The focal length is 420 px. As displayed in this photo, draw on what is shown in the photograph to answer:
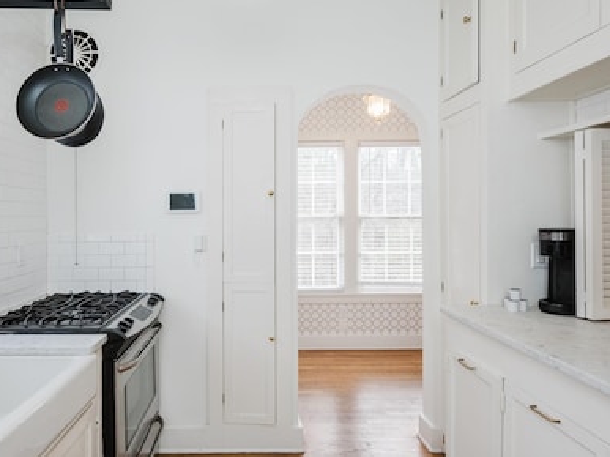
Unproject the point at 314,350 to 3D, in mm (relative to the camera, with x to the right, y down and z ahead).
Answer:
(88, 1386, 4734)

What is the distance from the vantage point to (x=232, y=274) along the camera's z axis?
265 centimetres

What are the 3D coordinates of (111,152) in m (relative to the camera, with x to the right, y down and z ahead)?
(-1.25, -0.49, 2.63)

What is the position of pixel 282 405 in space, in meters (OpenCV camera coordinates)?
(-0.15, 1.13, 2.63)

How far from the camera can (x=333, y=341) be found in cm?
478

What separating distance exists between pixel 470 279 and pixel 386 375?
1982 mm

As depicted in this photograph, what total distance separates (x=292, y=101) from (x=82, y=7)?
4.48 ft

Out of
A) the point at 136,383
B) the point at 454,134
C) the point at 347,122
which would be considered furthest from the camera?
the point at 347,122

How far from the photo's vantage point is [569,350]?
1476mm

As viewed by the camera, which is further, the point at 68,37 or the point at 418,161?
the point at 418,161

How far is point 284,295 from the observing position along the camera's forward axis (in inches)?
105

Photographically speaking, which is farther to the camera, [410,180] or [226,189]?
[410,180]

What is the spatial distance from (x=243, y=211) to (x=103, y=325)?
3.77 ft

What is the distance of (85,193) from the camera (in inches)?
103

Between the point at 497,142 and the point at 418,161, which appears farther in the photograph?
the point at 418,161

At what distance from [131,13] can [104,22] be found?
180mm

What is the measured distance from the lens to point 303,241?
4.84 meters

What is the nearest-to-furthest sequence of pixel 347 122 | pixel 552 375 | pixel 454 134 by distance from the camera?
pixel 552 375, pixel 454 134, pixel 347 122

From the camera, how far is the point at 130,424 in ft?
6.27

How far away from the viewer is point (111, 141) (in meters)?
2.63

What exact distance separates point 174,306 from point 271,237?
77cm

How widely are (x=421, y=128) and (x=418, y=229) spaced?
230cm

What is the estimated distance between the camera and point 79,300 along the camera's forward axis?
7.56ft
